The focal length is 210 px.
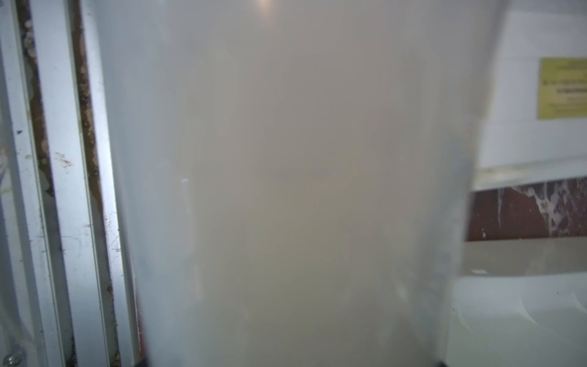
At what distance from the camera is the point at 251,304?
155 mm

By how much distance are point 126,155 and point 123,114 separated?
28 millimetres

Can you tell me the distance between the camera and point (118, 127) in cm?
15.4

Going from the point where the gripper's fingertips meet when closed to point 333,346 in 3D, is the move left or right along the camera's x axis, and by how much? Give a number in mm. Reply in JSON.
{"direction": "right", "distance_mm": 34}

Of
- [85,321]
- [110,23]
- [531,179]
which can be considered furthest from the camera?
[531,179]

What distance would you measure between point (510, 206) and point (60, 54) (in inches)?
17.17

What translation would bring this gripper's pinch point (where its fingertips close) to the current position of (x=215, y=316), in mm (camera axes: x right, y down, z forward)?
(-55, 44, 58)

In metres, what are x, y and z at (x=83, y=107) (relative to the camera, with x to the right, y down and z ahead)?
(-0.153, -0.051, 0.153)

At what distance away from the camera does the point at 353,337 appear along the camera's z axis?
6.6 cm

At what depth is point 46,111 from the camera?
14.9cm

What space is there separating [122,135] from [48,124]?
51 millimetres

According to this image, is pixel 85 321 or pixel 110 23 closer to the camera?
pixel 110 23

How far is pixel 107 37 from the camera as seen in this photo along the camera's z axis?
0.15 meters

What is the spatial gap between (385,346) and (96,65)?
11.87 inches

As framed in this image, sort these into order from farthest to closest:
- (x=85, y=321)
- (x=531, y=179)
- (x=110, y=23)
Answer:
(x=531, y=179), (x=85, y=321), (x=110, y=23)

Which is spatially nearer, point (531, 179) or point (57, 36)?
point (57, 36)

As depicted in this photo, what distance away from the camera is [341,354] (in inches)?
3.15

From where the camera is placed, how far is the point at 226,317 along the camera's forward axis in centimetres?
15.5

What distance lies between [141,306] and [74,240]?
0.07 meters

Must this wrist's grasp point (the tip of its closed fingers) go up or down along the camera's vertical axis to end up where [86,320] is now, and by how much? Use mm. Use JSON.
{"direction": "down", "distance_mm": 53}

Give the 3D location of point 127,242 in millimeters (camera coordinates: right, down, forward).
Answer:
(-129, 46, 165)

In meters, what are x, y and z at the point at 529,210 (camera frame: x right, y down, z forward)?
(0.277, 0.032, 0.236)

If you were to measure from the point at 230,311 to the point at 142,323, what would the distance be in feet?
0.27

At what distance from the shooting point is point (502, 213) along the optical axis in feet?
0.75

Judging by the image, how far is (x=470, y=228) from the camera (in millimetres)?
224

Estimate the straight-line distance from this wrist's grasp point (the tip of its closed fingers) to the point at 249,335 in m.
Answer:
0.09
